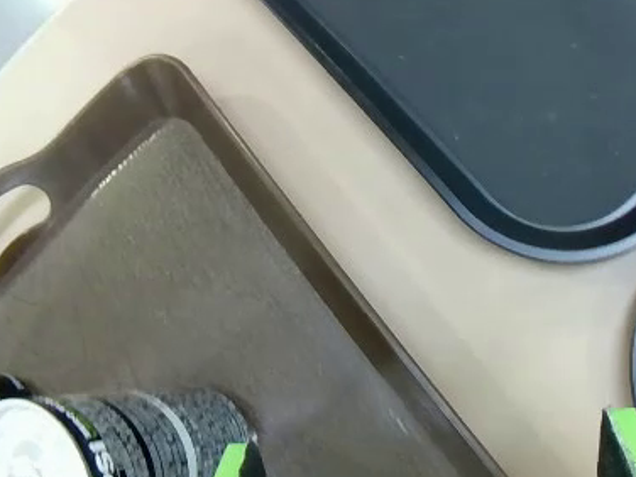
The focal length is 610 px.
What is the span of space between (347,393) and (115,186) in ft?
0.50

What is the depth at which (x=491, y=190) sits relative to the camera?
24.2cm

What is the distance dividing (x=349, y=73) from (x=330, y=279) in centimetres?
9.2

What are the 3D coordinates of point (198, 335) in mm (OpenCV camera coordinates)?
(-54, 43, 270)

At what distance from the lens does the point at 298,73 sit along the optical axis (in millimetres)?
277

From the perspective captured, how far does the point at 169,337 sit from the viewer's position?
0.27 metres

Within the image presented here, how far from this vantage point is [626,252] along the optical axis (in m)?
0.22

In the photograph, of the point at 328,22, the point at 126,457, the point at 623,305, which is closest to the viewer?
the point at 126,457

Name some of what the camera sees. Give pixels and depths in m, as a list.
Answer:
- upright Pepsi can (95,459): 0.153 m
- brown handled tray (180,278): 0.276 m

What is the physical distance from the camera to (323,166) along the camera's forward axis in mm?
266

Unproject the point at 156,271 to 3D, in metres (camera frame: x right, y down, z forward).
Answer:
(-0.076, 0.015, 0.280)

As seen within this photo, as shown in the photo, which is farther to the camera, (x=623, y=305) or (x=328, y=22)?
(x=328, y=22)

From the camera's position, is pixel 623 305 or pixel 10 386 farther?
pixel 10 386

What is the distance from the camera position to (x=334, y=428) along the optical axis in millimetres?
247

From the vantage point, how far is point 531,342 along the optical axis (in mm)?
231

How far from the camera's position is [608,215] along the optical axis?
0.23 m

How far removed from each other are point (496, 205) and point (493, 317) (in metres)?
0.05

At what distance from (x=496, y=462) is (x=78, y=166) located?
0.791ft
